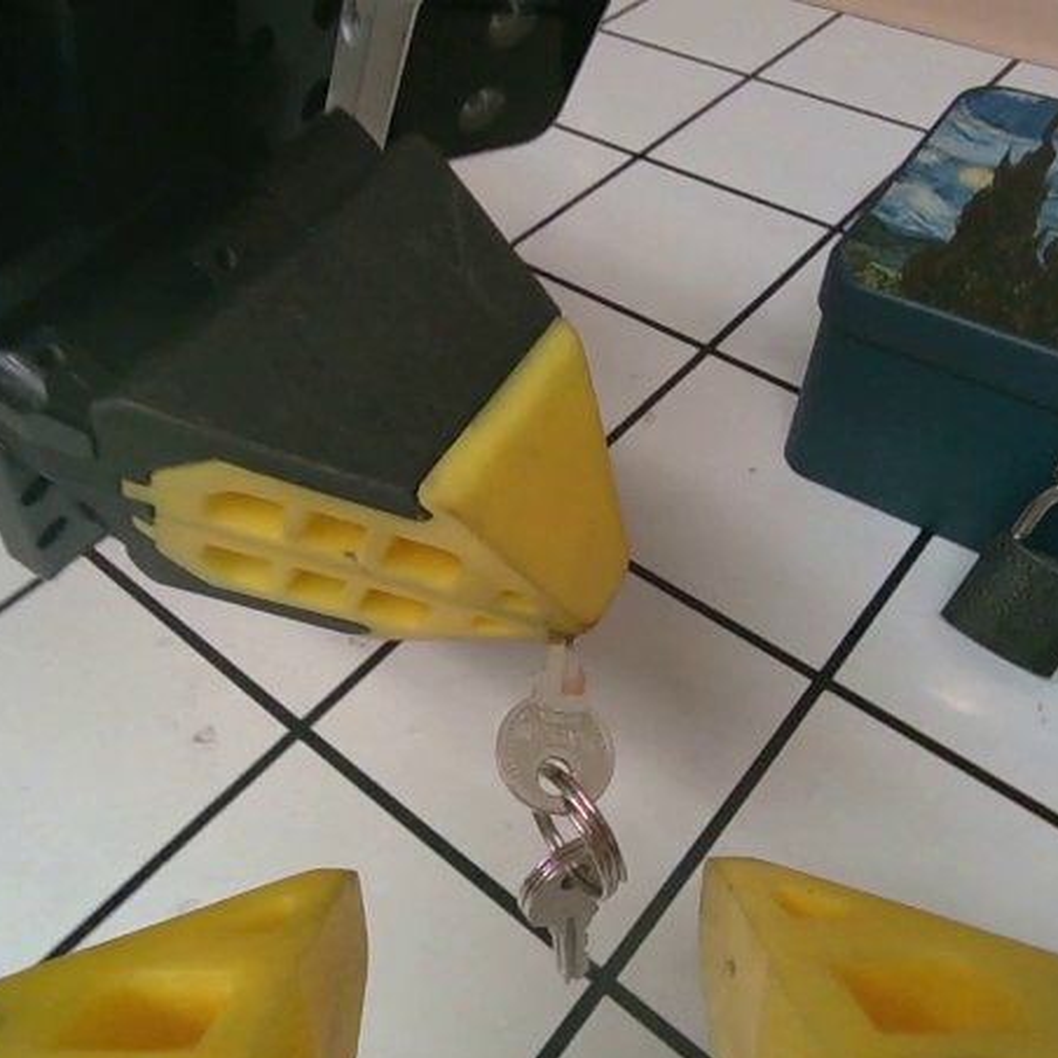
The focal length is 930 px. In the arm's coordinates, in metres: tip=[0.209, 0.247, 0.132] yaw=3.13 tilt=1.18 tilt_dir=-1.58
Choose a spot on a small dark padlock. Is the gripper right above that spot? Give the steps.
Small dark padlock: at (1035, 586)
Spot straight below the gripper: below the picture
Offset right in the picture ≈ 0.133 m
Offset up in the picture ≈ 0.118 m
Picture right, in the arm's axes = (cos(yaw), sin(yaw)) = (cos(3.13), sin(3.13)) = (-1.000, 0.012)
Picture up, in the arm's axes = (-sin(yaw), cos(yaw)) = (-0.012, -1.000)
Move = offset right * picture right + offset up * picture up = 0.133 * (-1.000, 0.012) + 0.118 * (-0.012, -1.000) = (-0.134, -0.116) m
Target = tip + move = (0.209, 0.247) + (-0.134, -0.116) = (0.075, 0.131) m
Length of the move = sqrt((-0.134)^2 + (-0.116)^2) = 0.177 m
Lined up (within 0.02 m)? 0.177 >= 0.02, so no
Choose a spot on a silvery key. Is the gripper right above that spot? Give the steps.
Silvery key: at (555, 761)
Spot straight below the gripper: below the picture
Offset right in the picture ≈ 0.005 m
Offset up in the picture ≈ 0.026 m
Picture right, in the arm's axes = (cos(yaw), sin(yaw)) = (cos(3.13), sin(3.13)) = (-1.000, 0.012)
Picture up, in the arm's axes = (-sin(yaw), cos(yaw)) = (-0.012, -1.000)
Move = offset right * picture right + offset up * picture up = 0.005 * (-1.000, 0.012) + 0.026 * (-0.012, -1.000) = (-0.005, -0.026) m
Target = tip + move = (0.209, 0.247) + (-0.005, -0.026) = (0.204, 0.221) m
Length of the move = sqrt((-0.005)^2 + (-0.026)^2) = 0.026 m
Lined up (within 0.02 m)? 0.026 >= 0.02, so no
